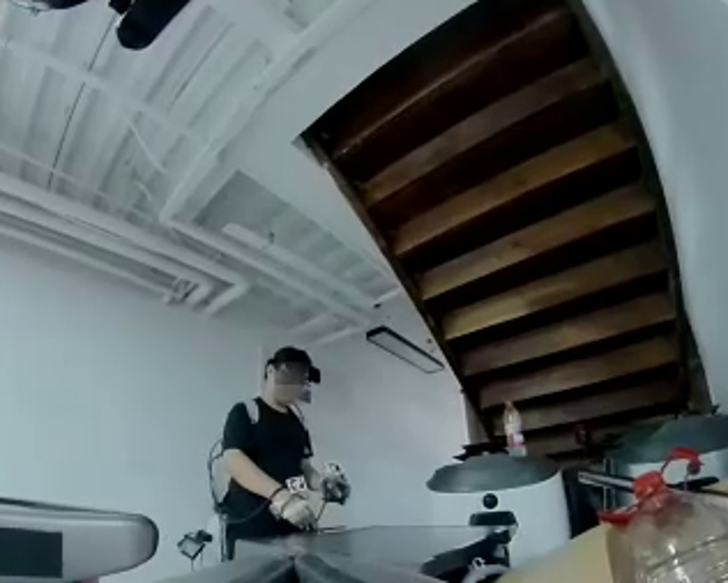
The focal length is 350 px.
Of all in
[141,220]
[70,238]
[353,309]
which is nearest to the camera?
[70,238]

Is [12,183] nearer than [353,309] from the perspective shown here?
Yes

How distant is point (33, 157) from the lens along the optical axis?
1393 millimetres

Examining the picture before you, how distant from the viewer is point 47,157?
142.6cm

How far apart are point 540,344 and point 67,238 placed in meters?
2.719

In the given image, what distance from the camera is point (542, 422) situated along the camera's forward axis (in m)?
2.014

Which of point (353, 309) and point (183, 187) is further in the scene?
point (353, 309)

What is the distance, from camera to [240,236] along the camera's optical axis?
1.846 metres

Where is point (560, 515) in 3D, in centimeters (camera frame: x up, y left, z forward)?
(-71.2, -71.0, 98.1)

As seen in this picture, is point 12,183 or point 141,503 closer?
point 12,183

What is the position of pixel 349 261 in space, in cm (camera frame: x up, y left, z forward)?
(21.9, 10.6, 259.0)

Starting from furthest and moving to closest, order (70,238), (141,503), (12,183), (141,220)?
1. (141,220)
2. (70,238)
3. (141,503)
4. (12,183)

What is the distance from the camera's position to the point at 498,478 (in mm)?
1068

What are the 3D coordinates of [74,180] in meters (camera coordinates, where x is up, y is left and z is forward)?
(0.699, 1.518, 1.545)

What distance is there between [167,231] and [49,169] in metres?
0.751

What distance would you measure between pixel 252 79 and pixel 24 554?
1760 mm

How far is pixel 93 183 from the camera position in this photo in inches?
64.68

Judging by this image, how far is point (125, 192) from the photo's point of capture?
175.8 centimetres

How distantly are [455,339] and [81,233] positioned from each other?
211.3 cm

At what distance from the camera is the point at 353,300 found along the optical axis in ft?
8.580

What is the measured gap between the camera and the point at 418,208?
1.724 meters

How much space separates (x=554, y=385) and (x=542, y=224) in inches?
36.26

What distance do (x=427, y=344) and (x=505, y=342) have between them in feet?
6.131
